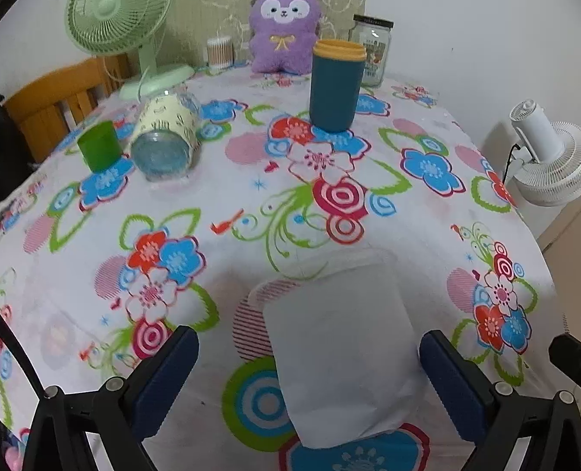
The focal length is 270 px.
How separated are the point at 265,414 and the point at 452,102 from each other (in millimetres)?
770

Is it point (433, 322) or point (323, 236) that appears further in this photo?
point (323, 236)

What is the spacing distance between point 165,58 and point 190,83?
192mm

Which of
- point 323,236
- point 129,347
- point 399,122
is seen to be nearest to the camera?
point 129,347

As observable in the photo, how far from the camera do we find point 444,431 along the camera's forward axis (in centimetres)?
10.7

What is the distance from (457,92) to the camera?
20.62 inches

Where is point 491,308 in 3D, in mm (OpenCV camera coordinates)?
(157, 55, 159)

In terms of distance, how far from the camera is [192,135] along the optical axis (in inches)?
9.19

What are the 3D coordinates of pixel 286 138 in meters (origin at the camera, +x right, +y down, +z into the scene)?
(-0.005, -0.108, 0.282)

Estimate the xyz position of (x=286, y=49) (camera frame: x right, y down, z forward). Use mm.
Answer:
(-13, -351, 411)

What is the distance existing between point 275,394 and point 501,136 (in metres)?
0.903

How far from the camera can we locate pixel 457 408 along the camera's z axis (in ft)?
0.199

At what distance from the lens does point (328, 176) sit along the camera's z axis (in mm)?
245

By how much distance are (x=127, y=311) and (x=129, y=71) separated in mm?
663

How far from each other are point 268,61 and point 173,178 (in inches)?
13.51

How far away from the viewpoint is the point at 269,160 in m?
0.258

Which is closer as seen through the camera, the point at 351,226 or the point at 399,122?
the point at 351,226

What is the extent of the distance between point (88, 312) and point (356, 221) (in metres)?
0.225

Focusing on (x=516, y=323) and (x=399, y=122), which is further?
(x=399, y=122)

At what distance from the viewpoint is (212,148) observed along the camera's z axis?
0.899ft

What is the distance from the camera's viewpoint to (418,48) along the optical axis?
457 mm

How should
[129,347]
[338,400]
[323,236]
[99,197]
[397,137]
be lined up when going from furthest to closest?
[397,137], [99,197], [323,236], [129,347], [338,400]

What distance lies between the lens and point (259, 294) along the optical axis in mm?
169
